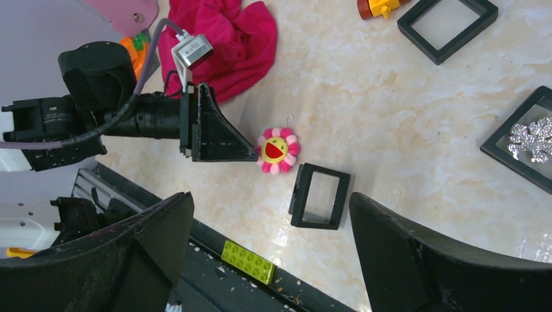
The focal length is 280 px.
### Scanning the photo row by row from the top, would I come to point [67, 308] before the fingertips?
no

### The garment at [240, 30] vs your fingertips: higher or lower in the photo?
higher

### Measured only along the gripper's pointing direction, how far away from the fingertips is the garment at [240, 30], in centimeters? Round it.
37

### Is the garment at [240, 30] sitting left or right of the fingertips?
left

